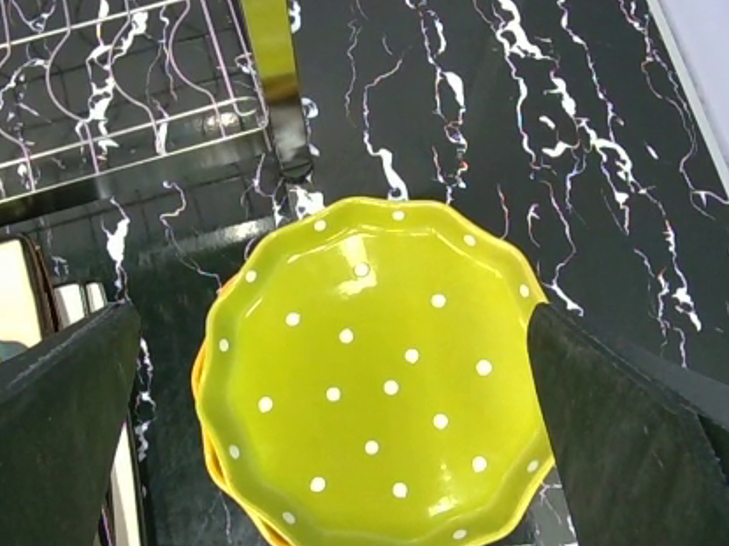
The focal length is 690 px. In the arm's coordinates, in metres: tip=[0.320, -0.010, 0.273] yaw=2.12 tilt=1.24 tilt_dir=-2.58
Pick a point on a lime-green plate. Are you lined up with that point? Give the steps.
Lime-green plate: pixel (369, 409)
Going straight down, the gripper lands at: (350, 427)
Offset right in the picture ≈ 0.010 m
Offset up in the picture ≈ 0.009 m
Picture right, in the arm's axes = (cos(yaw), sin(yaw)) = (cos(2.12), sin(2.12)) = (-0.522, 0.853)
Picture up, in the arm's axes = (-sin(yaw), cos(yaw)) = (-0.853, -0.522)
Move = offset right × picture right + offset up × picture up = 0.010 × (-0.522, 0.853) + 0.009 × (-0.853, -0.522) = (-0.013, 0.004) m
New position = tip + move = (0.320, -0.010) + (-0.013, 0.004) = (0.307, -0.006) m
Length of the move = √((-0.013)² + 0.004²) = 0.014 m
Lined up (within 0.02 m)? 0.014 < 0.02, so yes
